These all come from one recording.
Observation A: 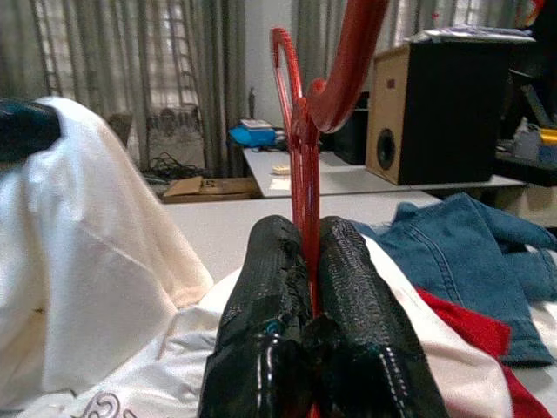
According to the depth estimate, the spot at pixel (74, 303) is 20.5 cm from the camera.
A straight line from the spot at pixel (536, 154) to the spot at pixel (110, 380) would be 123.1 cm long.
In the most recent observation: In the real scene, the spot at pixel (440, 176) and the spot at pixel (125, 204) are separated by 93.1 cm, point to point.
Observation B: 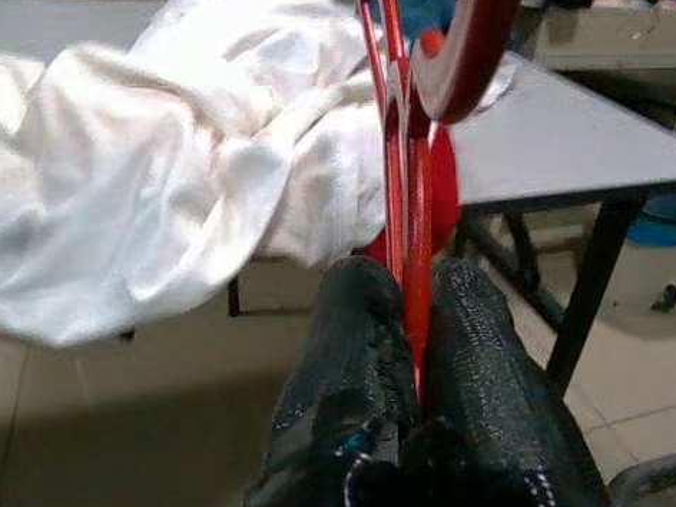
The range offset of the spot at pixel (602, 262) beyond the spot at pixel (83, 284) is 30.4 cm.
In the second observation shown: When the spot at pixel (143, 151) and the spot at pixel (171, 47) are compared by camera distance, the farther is the spot at pixel (171, 47).
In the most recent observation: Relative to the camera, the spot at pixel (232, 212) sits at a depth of 33.4 cm.
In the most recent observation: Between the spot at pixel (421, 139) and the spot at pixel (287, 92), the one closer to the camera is the spot at pixel (421, 139).
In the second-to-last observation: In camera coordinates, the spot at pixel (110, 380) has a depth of 23.1 cm.
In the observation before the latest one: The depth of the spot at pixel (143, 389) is 21.6 cm.
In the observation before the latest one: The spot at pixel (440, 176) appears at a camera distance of 96.0 cm.
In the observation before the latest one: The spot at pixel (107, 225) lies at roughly 19.7 cm from the camera.
